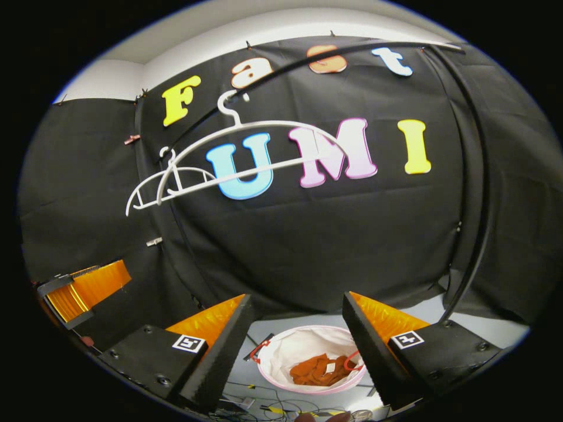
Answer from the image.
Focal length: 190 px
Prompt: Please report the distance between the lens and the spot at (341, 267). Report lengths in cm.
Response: 91.7 cm.

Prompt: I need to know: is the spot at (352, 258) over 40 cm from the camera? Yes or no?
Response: Yes.

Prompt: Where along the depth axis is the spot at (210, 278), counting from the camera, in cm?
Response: 96.2 cm.

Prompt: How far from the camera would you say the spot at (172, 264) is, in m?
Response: 0.983 m.

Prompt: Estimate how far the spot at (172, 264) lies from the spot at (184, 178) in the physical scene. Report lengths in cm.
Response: 59.4 cm.

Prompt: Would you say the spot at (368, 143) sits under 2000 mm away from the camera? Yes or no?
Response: Yes.

